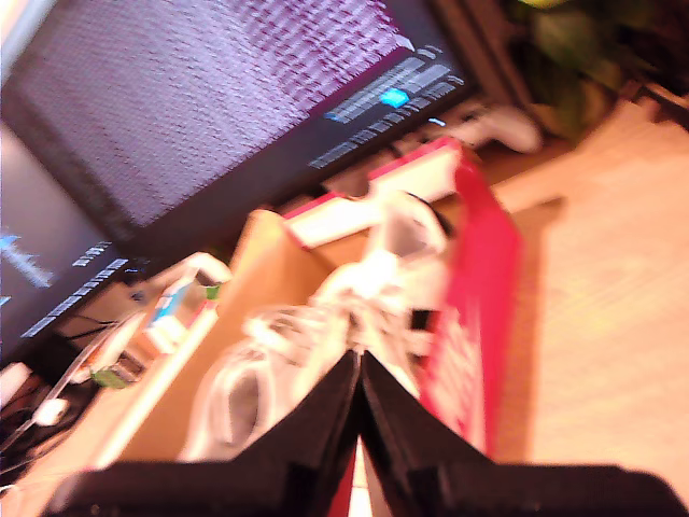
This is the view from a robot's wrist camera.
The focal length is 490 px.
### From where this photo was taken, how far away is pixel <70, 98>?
56.5 centimeters

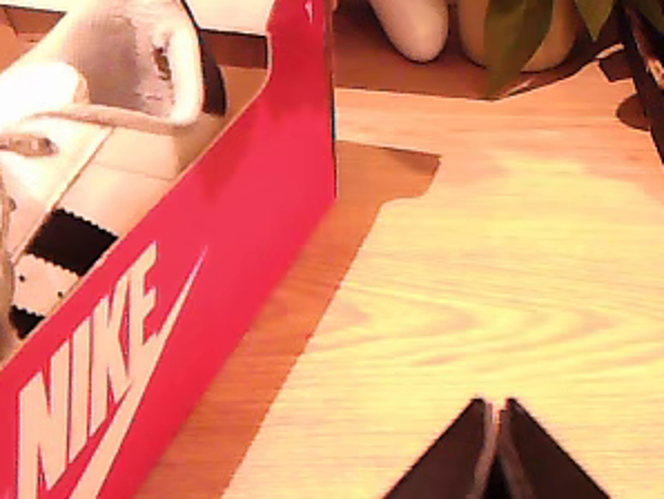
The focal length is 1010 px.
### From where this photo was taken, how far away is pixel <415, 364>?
34.0 centimeters

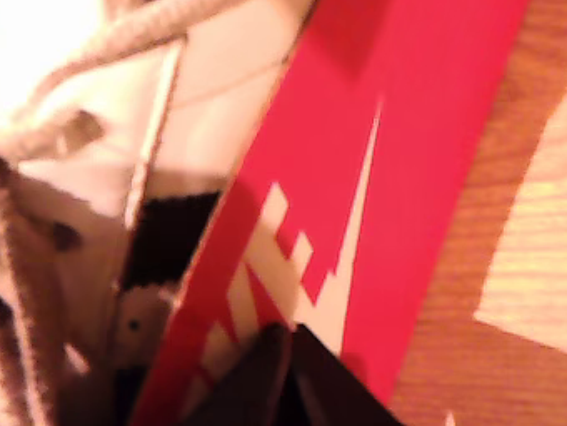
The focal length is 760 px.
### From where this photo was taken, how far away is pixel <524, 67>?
19.6 centimeters

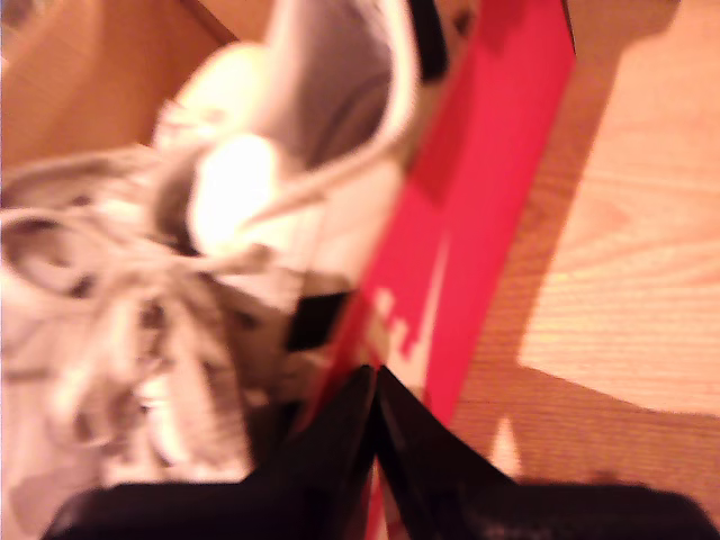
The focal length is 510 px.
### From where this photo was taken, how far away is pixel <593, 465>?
15.8 centimeters

